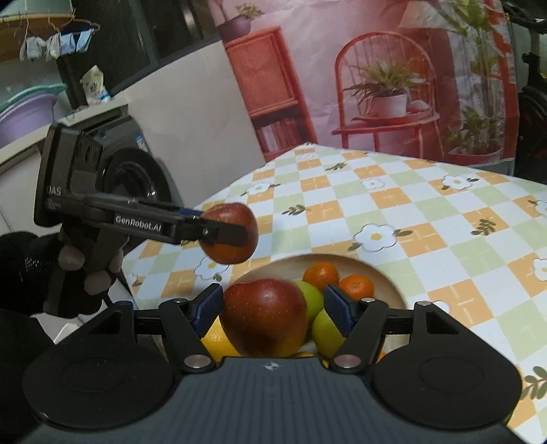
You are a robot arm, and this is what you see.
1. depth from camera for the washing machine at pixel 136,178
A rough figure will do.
About 118 centimeters.
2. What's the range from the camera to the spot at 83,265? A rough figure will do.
About 18 centimeters.
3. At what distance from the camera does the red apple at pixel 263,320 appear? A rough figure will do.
About 12 centimeters.
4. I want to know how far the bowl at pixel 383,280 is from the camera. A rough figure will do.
About 22 centimeters.
